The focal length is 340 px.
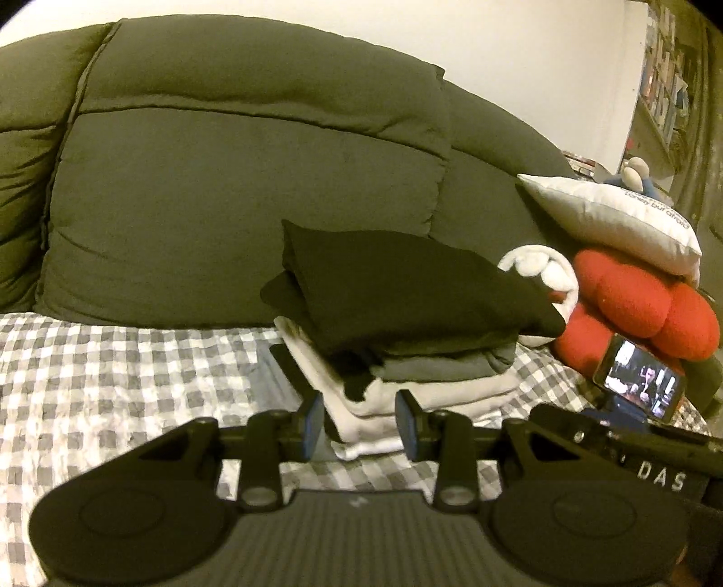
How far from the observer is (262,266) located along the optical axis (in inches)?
16.09

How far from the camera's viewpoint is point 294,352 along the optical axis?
0.296 meters

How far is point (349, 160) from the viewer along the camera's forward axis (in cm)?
43.7

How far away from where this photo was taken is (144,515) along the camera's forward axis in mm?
47

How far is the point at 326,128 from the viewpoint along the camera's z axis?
16.68 inches

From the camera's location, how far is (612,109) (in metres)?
0.887

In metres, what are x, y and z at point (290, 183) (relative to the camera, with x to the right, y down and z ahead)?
(-0.086, -0.174, 0.406)

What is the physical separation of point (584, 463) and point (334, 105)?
0.504m

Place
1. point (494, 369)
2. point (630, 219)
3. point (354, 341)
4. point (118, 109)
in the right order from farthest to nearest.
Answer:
point (630, 219) → point (118, 109) → point (494, 369) → point (354, 341)

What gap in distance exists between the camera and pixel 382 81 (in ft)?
1.444

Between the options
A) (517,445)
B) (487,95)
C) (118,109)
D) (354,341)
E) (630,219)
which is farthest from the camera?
(487,95)

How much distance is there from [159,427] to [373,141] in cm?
45.9

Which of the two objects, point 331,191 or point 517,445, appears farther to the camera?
point 331,191

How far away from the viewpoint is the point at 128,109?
1.085 feet

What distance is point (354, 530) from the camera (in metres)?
0.052

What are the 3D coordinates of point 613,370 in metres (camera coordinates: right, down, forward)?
(0.373, 0.075, 0.384)

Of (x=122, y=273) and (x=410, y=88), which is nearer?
(x=122, y=273)

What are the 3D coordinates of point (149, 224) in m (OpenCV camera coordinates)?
(-0.258, -0.117, 0.351)

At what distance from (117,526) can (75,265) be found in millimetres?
454

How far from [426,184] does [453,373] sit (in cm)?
35.2

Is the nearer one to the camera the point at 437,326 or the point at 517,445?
the point at 517,445

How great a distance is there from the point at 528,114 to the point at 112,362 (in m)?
1.190

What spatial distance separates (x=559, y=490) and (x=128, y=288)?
0.449m
